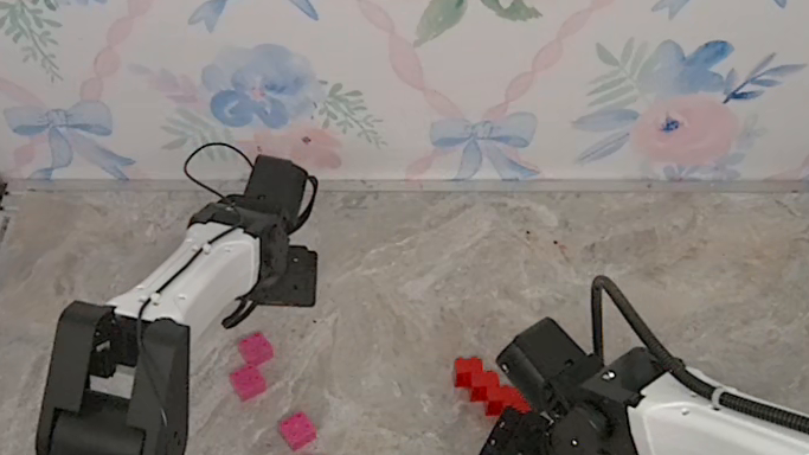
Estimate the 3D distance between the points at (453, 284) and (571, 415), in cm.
46.5
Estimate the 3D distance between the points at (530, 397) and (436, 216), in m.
0.484
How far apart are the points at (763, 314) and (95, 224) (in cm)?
87.0
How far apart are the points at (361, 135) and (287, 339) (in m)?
0.313
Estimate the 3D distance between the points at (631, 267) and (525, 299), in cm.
15.4
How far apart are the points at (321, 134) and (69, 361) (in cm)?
64.8
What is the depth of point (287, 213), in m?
0.803
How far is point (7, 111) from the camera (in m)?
1.178
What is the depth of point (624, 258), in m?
1.159
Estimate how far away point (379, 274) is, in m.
1.144
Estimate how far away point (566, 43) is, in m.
1.097
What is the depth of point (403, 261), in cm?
115.0
